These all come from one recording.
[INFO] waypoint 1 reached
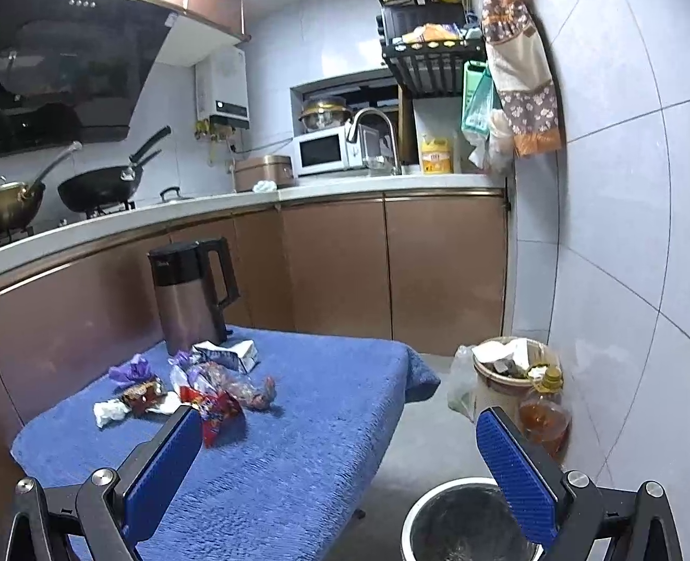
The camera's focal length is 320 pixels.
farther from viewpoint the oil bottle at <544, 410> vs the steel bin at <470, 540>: The oil bottle
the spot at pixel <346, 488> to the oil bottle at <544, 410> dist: 64 centimetres
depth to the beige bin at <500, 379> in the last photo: 74 centimetres
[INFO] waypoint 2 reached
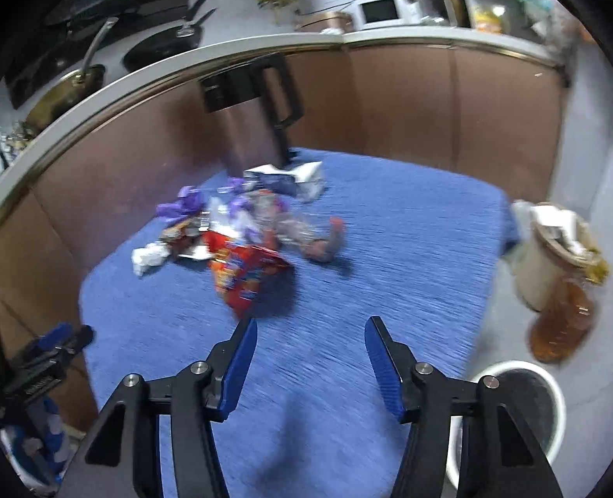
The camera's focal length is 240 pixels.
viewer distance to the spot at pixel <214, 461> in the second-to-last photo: 33 centimetres
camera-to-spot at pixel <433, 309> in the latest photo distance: 18 centimetres
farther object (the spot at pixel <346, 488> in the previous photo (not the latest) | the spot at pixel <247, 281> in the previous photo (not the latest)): The spot at pixel <247, 281> in the previous photo (not the latest)
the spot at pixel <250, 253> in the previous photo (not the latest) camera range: 115 centimetres
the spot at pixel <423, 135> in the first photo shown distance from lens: 152 centimetres
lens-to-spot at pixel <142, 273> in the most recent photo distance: 32 centimetres
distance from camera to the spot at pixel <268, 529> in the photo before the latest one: 23 centimetres
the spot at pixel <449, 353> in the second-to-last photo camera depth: 124 centimetres
